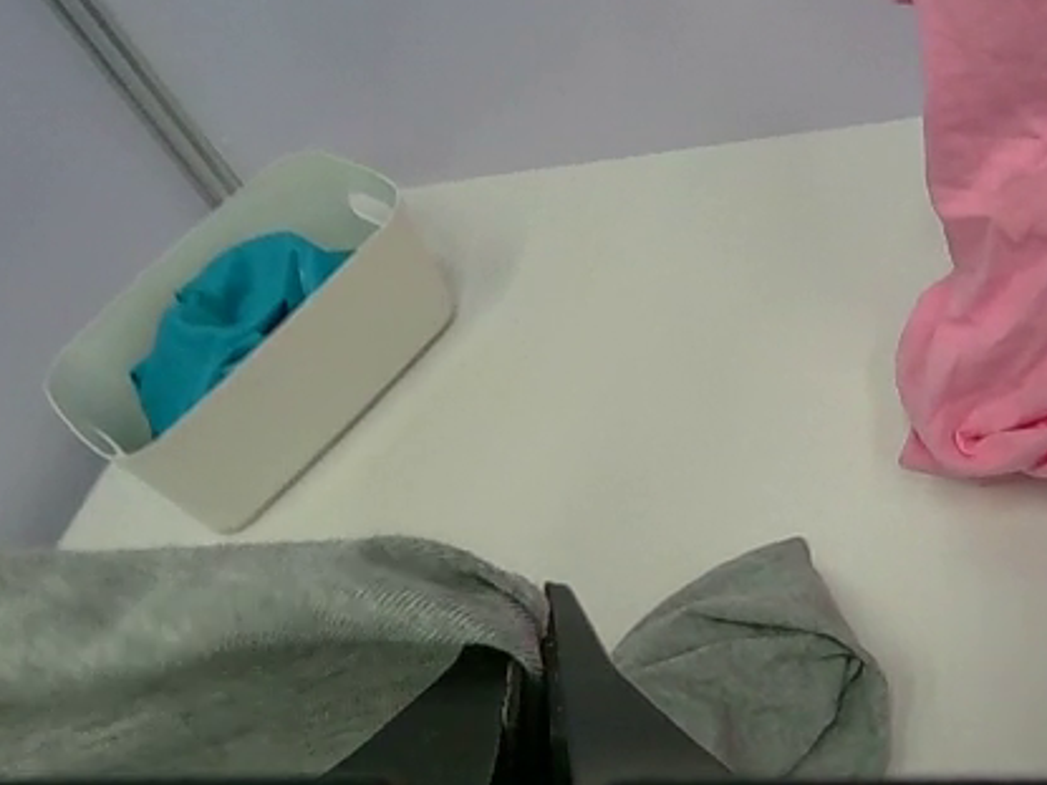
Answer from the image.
What's the spatial distance between the teal cloth at (258, 281) and the white basket at (324, 367) in cm?
about 12.8 centimeters
Judging by the image, how wide do you think the white basket at (324, 367) is in cm?
about 26.9 centimeters
what depth is the teal cloth at (258, 281) at
Use cm.
about 80.0 centimeters
How far does the white basket at (324, 367) lie from the point of view of this shot in cm?
about 72.7 centimeters
